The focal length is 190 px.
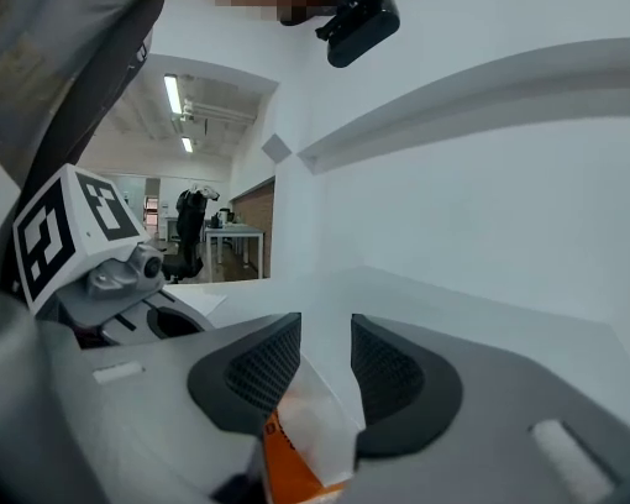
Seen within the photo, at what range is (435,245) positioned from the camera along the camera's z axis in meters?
0.648

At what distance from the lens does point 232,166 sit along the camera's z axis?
5.302m

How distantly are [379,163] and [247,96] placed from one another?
3431 millimetres

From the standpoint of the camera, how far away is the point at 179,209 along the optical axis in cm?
161.8

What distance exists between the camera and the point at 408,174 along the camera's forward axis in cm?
71.9

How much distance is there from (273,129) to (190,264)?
1.563 meters

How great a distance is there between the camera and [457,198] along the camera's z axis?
54.9 centimetres

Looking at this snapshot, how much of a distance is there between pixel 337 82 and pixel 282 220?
1.097 metres

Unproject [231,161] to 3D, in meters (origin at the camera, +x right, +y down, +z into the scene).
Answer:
(-2.749, -2.854, 5.362)

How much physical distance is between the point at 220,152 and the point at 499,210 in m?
6.548

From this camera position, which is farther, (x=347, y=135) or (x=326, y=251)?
(x=326, y=251)

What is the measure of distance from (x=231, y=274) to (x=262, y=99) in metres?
3.115

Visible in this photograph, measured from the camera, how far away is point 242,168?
3799 mm

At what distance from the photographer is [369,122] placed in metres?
0.772

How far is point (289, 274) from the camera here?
59.79 inches

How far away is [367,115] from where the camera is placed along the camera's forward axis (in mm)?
706

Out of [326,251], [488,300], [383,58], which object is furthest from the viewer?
[326,251]

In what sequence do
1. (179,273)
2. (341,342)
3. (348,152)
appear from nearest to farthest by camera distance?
(341,342) → (348,152) → (179,273)

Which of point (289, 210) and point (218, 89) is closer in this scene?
point (289, 210)

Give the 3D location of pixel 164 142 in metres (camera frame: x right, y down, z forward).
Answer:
(-4.670, -3.131, 4.288)

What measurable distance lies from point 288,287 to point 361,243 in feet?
1.706

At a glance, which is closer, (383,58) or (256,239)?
(383,58)

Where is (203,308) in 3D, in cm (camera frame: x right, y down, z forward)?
(-29.4, 15.4, 46.0)
